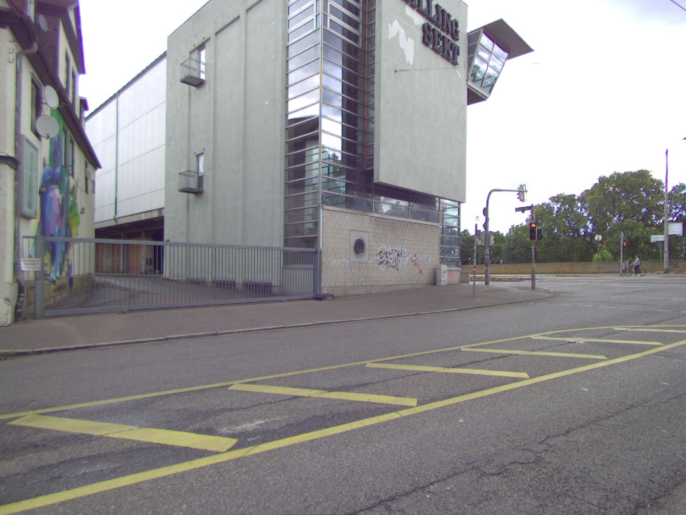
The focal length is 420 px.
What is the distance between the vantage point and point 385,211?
68.6ft

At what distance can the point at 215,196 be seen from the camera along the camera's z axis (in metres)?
22.9

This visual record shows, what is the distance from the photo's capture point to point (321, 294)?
659 inches

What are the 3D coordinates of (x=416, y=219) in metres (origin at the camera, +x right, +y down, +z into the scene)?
(3.93, -1.94, 23.00)

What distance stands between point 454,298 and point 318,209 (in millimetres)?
6349

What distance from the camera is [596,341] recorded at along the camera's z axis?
7.79 meters

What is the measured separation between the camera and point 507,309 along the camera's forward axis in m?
12.8

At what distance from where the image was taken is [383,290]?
61.7 feet

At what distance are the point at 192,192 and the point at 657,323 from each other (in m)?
22.3

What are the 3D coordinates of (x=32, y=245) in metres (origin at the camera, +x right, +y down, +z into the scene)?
(-7.61, -0.29, 9.97)

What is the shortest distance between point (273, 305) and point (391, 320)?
14.6 ft

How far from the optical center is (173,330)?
896cm

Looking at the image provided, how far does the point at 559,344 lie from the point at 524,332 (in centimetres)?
115

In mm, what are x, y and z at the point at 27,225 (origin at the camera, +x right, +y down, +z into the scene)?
(-8505, -813, 10974)

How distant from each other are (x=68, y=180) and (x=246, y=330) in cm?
1250

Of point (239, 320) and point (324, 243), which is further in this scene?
point (324, 243)

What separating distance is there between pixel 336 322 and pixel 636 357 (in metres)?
6.15

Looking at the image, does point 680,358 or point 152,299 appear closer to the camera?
point 680,358

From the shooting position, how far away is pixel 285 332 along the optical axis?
8.96m

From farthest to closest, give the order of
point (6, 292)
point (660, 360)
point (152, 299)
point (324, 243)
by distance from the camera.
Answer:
point (324, 243)
point (152, 299)
point (6, 292)
point (660, 360)

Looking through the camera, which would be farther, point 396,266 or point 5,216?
point 396,266

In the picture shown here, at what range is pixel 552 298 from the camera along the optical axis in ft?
52.5

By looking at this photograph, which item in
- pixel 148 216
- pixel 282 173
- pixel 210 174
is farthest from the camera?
pixel 148 216
